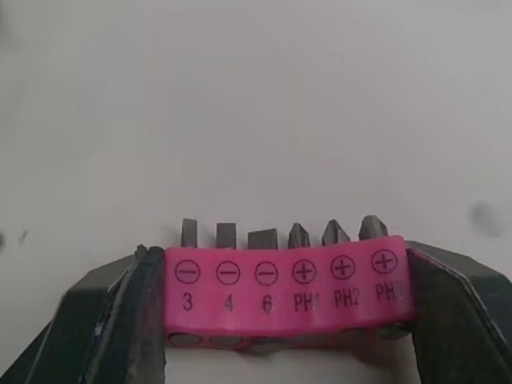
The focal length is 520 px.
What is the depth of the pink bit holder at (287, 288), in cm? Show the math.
Physical size ≈ 1.6 cm
Endpoints: (285, 249), (290, 338)
Size in the image = √((290 − 285)² + (338 − 249)²) = 89 px
Distance = focal length × physical size ÷ size in the image = 520 × 1.6 ÷ 89 = 9.3 cm
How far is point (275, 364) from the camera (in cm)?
9.3
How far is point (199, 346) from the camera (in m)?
0.097
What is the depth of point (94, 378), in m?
0.061
